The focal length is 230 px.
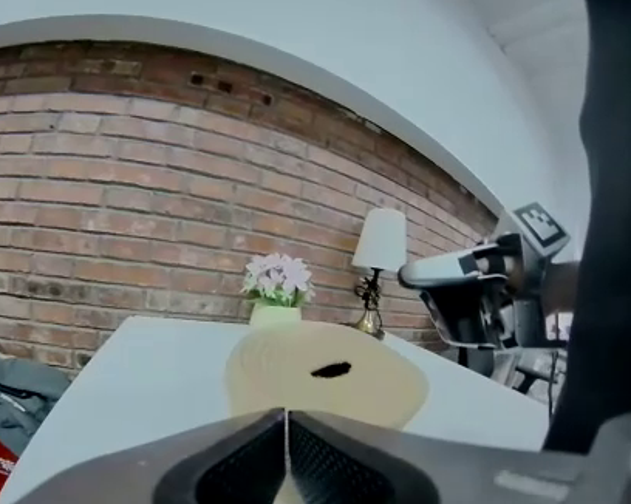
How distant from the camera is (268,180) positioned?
0.623m

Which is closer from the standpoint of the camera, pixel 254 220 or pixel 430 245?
pixel 254 220

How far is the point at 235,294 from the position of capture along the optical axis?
58.0 centimetres

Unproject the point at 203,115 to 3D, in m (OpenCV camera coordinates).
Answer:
(-0.272, -0.364, 0.534)

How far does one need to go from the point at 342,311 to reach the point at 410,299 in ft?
1.139

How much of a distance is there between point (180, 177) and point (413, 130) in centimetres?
71.2

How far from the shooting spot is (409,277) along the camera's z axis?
0.234 metres

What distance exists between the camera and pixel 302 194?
0.674 m

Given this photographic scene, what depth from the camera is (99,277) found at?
0.411 metres

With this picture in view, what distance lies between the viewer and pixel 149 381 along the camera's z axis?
23.3cm

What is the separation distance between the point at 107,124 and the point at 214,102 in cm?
27.3

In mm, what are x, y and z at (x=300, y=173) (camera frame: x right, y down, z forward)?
(-39, -224, 670)

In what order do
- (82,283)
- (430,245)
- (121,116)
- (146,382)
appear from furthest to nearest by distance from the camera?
(430,245)
(121,116)
(82,283)
(146,382)

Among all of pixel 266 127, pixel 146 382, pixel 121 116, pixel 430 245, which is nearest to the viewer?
pixel 146 382

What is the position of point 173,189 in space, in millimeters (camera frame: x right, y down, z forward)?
(-333, -163, 504)

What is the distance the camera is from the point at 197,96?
0.524m

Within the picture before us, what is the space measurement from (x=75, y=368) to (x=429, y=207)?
1.323 m

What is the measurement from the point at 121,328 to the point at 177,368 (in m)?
0.204

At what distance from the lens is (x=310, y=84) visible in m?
0.610

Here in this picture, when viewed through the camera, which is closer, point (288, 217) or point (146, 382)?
point (146, 382)

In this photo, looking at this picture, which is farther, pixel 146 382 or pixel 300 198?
pixel 300 198

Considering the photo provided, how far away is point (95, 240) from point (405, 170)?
1010 mm

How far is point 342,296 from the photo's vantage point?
752mm
